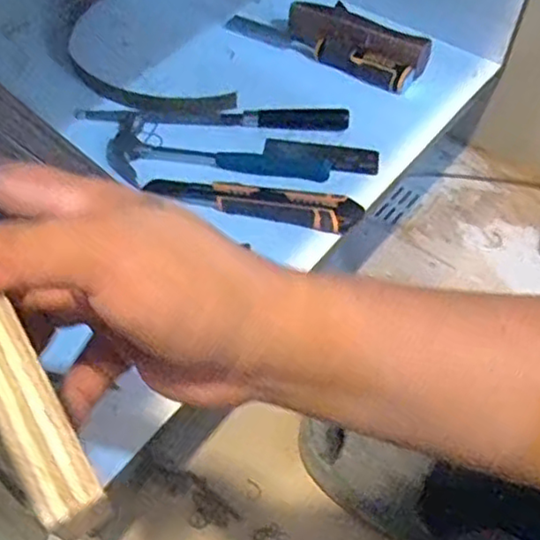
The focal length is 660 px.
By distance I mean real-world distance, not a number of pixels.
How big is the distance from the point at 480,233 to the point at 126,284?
79.0 centimetres

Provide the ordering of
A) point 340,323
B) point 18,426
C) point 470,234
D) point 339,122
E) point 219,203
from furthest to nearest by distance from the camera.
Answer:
point 470,234, point 339,122, point 219,203, point 340,323, point 18,426

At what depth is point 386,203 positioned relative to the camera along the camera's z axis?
957mm

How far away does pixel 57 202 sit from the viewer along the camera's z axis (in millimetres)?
246

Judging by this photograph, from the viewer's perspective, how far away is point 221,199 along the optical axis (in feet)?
2.348

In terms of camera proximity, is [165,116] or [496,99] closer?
[165,116]

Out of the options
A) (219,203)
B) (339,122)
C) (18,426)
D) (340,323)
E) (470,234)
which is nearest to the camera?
(18,426)

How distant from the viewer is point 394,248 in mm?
910

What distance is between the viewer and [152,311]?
217 millimetres

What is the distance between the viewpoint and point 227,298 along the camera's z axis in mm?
225

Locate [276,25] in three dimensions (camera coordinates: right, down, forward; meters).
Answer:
(0.009, -0.343, 0.925)

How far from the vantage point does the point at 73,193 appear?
0.247m

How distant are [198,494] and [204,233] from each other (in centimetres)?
52.4

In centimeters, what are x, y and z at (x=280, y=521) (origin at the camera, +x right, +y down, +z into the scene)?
(1.0, 26.0, 68.8)

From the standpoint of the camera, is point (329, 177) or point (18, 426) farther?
point (329, 177)

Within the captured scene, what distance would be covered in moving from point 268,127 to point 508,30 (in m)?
0.382

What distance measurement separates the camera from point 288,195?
717mm

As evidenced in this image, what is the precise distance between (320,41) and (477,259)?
365 millimetres

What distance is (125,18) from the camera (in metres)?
1.009

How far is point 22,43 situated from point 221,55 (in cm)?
26.9

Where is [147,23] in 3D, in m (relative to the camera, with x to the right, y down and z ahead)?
(-0.192, -0.388, 1.038)

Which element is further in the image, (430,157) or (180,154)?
(430,157)

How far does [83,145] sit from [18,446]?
0.635m
